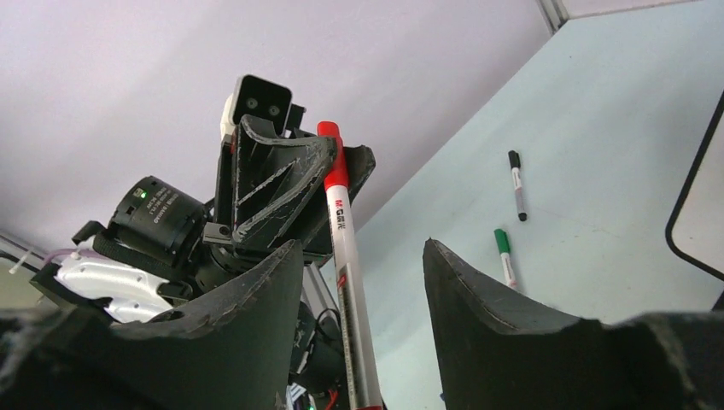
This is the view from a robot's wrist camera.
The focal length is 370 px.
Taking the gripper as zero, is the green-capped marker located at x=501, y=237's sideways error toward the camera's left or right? Right
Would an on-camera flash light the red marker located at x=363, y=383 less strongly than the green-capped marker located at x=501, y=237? No
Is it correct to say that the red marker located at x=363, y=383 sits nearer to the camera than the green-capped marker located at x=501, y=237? Yes
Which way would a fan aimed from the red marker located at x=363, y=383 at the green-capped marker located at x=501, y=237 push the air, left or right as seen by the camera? Right
